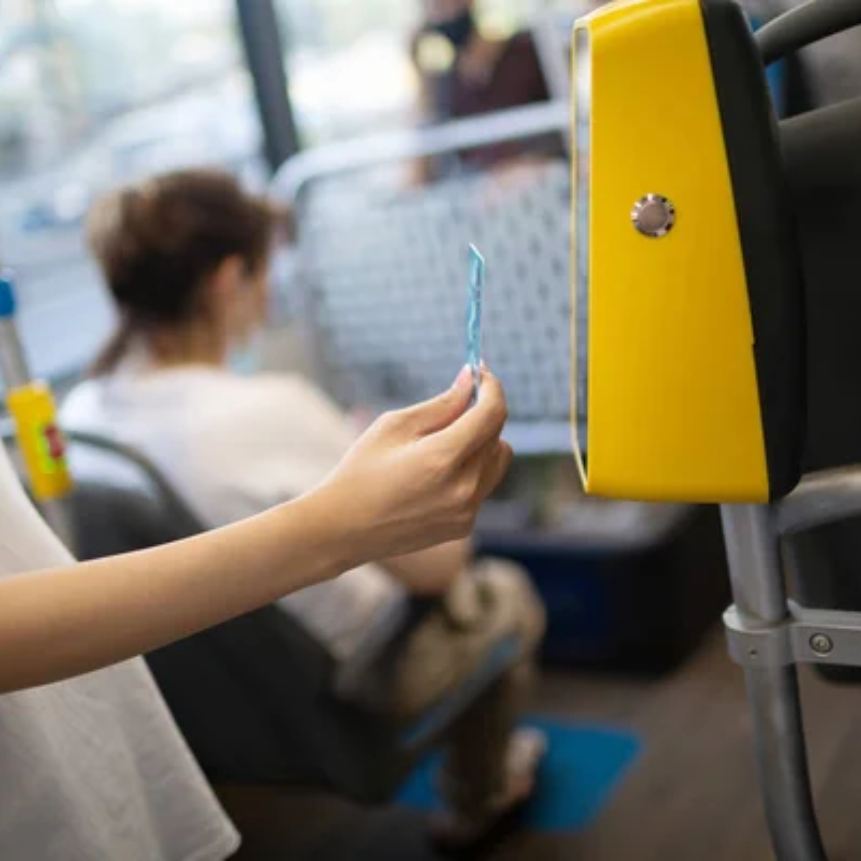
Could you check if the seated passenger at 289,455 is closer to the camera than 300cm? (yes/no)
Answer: yes
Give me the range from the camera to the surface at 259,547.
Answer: 132.2cm
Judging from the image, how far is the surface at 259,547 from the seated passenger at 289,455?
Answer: 118.4cm
